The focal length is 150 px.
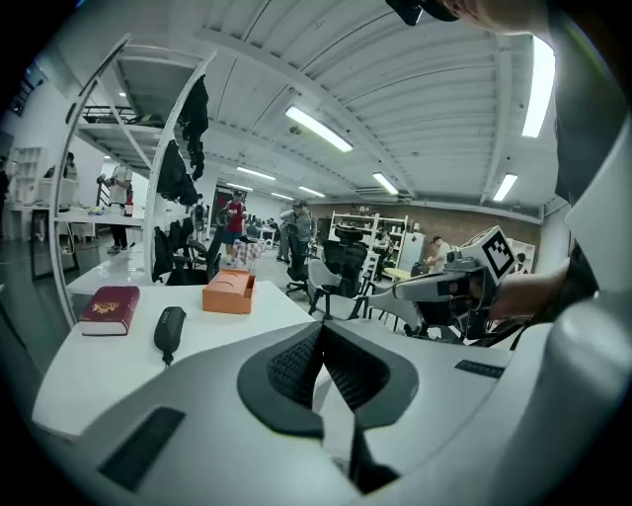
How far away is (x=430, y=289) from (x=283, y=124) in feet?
10.593

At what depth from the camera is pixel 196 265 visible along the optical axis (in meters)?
1.942

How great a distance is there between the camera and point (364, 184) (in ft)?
14.917

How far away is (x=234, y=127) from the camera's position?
2259mm

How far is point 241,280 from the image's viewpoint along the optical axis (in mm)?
599

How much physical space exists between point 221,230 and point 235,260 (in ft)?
5.095

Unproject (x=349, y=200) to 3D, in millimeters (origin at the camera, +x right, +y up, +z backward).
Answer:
(1112, 1818, -5106)

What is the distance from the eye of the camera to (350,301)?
1462 millimetres

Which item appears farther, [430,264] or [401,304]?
[430,264]

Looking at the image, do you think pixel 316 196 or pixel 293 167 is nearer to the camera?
pixel 293 167

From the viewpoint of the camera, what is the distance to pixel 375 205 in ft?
16.084

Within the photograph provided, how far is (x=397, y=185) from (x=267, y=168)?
4.093 metres

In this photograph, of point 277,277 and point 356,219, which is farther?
point 356,219

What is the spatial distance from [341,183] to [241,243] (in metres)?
3.524

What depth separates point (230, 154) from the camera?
138.86 inches

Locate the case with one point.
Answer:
(171, 328)

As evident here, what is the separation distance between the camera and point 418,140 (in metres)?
1.883

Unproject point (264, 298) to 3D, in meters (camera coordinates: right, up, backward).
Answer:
(-0.242, -0.216, -0.630)
